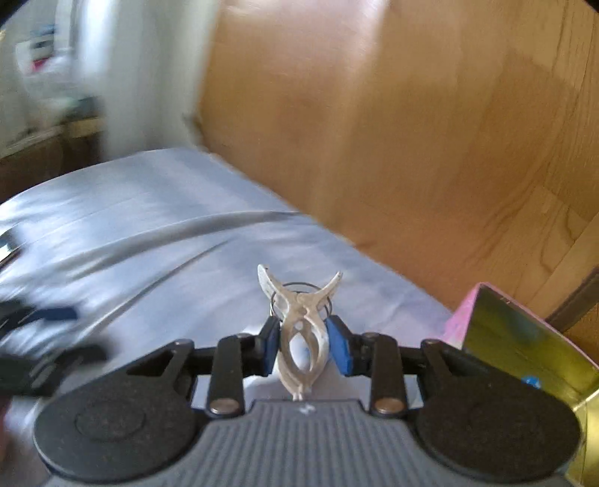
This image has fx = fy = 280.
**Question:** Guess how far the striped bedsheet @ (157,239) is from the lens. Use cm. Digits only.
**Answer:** 29.4

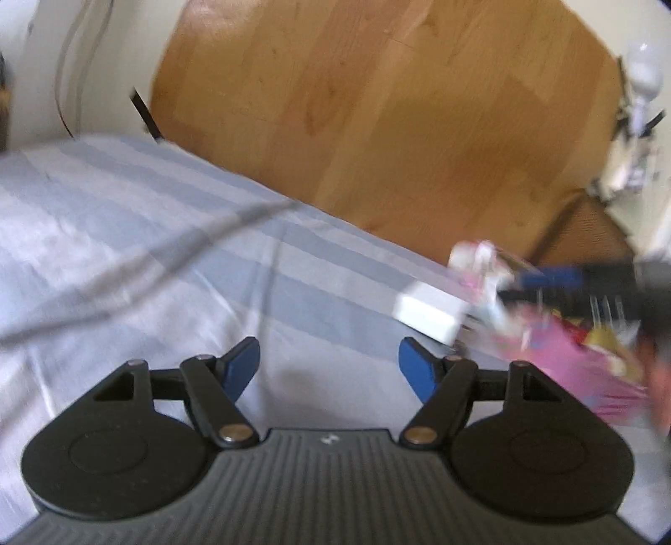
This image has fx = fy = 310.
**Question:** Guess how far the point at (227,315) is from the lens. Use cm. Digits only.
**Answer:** 18.7

